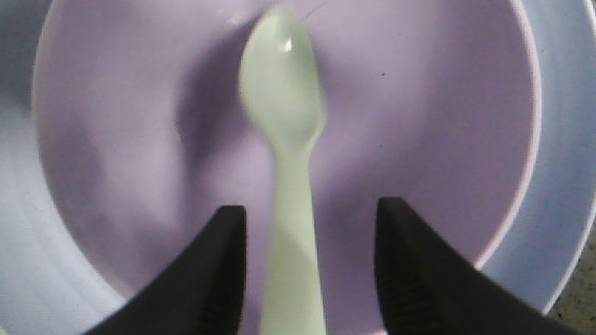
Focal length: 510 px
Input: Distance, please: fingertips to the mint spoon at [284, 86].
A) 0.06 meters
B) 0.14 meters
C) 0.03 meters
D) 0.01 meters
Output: A
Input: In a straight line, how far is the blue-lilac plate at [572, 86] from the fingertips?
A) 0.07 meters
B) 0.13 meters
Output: B
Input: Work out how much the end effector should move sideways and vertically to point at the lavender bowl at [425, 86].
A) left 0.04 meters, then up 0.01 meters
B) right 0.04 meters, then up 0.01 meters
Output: B
